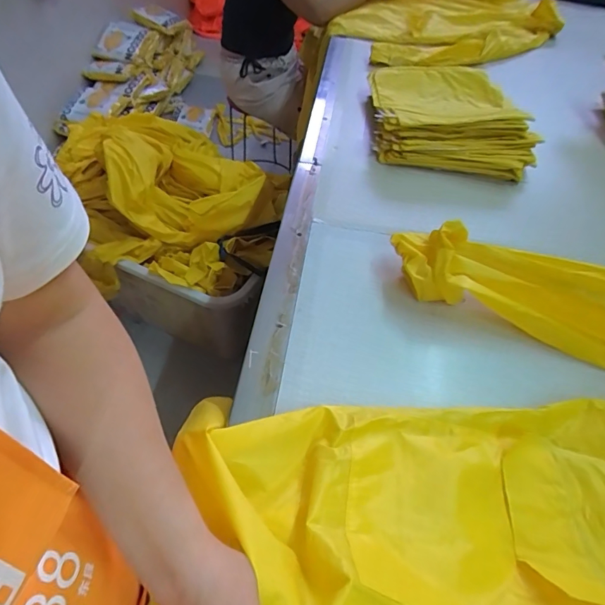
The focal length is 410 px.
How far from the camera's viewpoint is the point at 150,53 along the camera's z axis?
2076 millimetres

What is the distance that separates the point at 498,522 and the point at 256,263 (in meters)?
0.858

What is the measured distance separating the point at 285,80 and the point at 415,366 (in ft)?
4.409

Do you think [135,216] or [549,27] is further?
[549,27]

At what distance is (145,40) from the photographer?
203.7 centimetres

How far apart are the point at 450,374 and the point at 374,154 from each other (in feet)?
1.577

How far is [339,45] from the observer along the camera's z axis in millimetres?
1112

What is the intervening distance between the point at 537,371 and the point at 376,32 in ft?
3.724

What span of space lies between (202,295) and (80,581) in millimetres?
840

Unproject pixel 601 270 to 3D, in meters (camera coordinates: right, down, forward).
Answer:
(0.375, -0.040, 0.519)

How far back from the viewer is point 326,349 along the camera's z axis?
544mm

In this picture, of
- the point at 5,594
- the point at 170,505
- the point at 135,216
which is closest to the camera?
the point at 5,594

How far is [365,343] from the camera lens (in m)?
0.555

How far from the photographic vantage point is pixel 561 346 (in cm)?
54.8

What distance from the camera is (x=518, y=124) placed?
2.557 feet

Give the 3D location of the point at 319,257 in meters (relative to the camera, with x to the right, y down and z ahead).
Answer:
(0.027, -0.069, 0.634)

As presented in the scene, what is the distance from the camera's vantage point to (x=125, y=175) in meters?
1.078

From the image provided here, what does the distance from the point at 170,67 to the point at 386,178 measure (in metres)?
1.979

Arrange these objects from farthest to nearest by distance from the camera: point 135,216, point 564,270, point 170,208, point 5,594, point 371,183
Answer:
point 170,208, point 135,216, point 371,183, point 564,270, point 5,594

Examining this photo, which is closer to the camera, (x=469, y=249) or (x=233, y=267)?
(x=469, y=249)

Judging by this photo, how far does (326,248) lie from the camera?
2.126 feet

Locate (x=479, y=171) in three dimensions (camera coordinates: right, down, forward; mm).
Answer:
(338, -250, 790)

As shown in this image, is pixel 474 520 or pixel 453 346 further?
pixel 453 346
